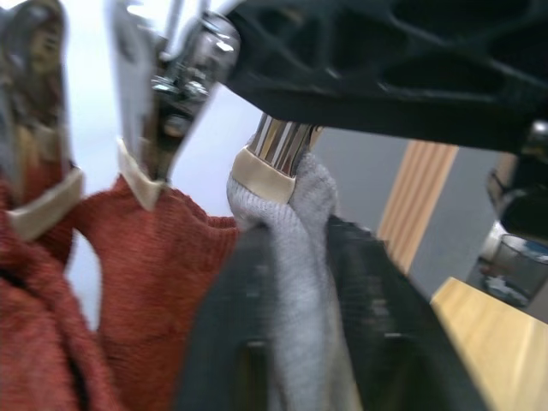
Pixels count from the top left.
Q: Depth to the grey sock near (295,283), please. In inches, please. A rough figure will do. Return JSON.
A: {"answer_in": 3}
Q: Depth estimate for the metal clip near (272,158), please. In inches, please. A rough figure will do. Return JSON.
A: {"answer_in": 3}
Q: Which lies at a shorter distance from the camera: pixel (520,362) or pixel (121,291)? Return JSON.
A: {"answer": "pixel (121,291)"}
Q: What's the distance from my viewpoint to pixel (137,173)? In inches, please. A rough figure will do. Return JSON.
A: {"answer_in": 3}
